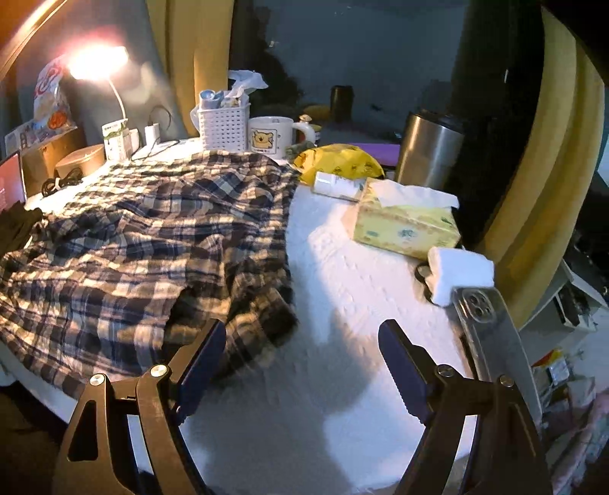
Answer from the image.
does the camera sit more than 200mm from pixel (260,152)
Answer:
Yep
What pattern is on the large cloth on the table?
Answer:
It has a dark and white plaid pattern.
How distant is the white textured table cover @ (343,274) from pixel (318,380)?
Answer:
Estimated: 110mm.
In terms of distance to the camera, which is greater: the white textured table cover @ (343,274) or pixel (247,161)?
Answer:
Pixel (247,161) is more distant.
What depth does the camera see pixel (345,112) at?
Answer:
Maybe 537mm.
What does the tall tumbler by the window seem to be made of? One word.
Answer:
Metal
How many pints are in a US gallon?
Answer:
There are 8 pints in a US gallon.
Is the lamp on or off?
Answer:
The lamp is switched on.
